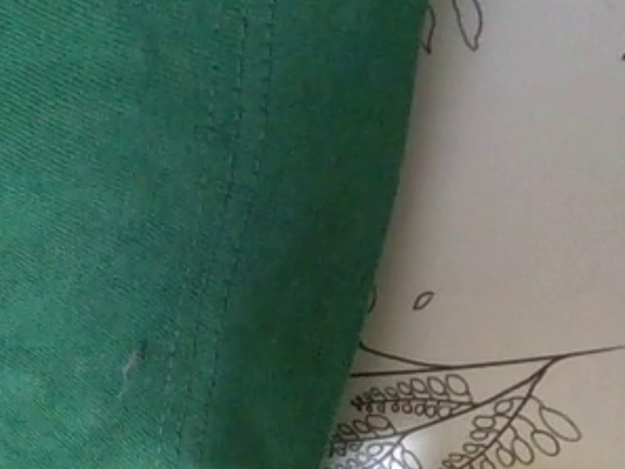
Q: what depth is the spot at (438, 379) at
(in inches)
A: 3.8
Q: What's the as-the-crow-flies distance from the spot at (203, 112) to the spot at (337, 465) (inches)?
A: 1.9
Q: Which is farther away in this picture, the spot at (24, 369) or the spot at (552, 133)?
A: spot at (24, 369)
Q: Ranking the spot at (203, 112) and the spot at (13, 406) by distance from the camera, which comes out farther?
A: spot at (13, 406)
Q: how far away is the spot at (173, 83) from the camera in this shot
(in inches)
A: 3.7
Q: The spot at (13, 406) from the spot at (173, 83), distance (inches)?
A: 2.3
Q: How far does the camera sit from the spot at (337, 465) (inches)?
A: 4.2
